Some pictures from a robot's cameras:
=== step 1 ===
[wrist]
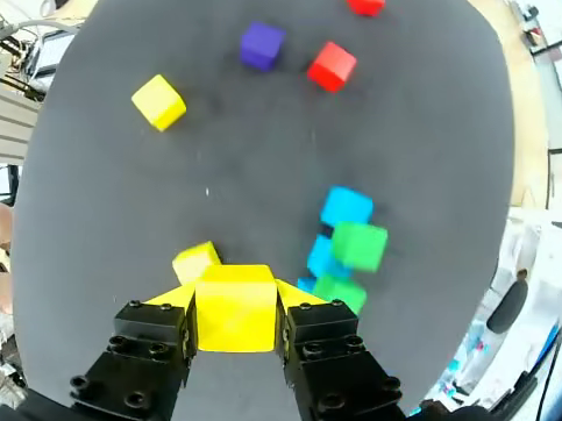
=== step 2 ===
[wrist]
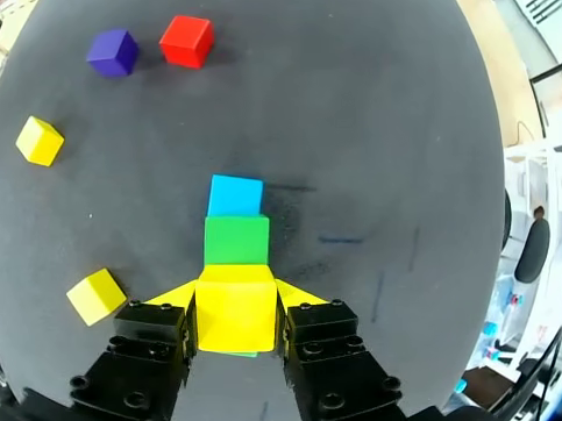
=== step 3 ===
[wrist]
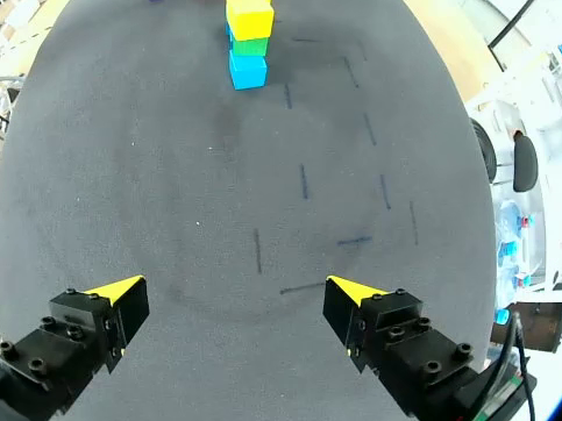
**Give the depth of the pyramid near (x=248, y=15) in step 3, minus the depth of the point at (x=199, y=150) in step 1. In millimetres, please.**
-53 mm

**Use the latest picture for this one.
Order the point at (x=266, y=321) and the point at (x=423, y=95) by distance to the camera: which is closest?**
the point at (x=266, y=321)

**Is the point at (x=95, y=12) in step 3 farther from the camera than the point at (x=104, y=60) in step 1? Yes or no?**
yes

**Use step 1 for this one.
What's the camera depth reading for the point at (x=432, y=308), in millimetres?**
approximately 248 mm

